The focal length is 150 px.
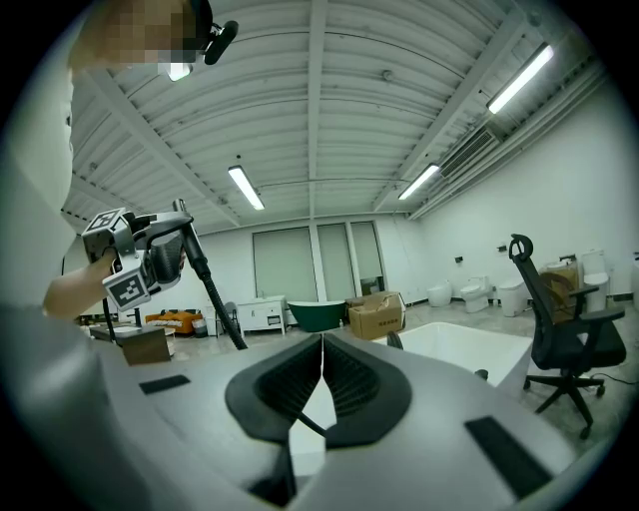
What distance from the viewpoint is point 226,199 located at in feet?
8.154

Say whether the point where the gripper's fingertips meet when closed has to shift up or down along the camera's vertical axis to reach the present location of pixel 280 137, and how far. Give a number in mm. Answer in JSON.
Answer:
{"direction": "up", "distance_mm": 1647}

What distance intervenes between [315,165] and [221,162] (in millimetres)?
1447

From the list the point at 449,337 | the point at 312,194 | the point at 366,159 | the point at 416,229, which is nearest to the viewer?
the point at 449,337

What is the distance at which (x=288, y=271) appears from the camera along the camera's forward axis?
3.797 meters

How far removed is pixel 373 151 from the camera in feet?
6.920

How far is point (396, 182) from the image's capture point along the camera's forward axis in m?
2.734

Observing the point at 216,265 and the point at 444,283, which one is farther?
the point at 216,265

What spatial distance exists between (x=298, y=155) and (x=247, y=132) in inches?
32.18

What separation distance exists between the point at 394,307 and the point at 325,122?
2.861 metres

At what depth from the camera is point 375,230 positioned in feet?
13.565

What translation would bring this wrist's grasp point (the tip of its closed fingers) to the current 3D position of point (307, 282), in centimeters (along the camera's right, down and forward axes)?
(-35.7, 63.6, 368.7)

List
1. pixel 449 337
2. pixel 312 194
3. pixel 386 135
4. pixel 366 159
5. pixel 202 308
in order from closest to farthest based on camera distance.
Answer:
1. pixel 449 337
2. pixel 386 135
3. pixel 366 159
4. pixel 312 194
5. pixel 202 308

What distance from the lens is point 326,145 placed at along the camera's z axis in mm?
1935

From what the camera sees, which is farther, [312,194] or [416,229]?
[416,229]

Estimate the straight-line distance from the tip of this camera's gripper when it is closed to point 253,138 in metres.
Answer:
2.368

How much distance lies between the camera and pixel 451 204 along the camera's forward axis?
289.1 cm

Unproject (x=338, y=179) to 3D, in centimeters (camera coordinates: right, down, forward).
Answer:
(32.7, -142.6, 261.2)

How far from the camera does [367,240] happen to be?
415.0 centimetres

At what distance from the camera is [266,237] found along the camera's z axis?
12.795 ft

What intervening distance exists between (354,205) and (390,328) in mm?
3086

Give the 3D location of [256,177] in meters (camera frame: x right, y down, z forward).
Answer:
(-1.143, -1.385, 2.354)

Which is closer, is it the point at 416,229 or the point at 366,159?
the point at 366,159

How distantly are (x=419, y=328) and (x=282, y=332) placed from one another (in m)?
2.875

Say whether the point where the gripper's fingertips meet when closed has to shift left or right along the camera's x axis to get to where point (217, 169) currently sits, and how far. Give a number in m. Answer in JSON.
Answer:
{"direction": "left", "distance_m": 1.657}

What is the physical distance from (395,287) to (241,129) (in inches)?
178.94

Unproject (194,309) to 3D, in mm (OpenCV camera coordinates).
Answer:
(-3463, 1472, 3271)
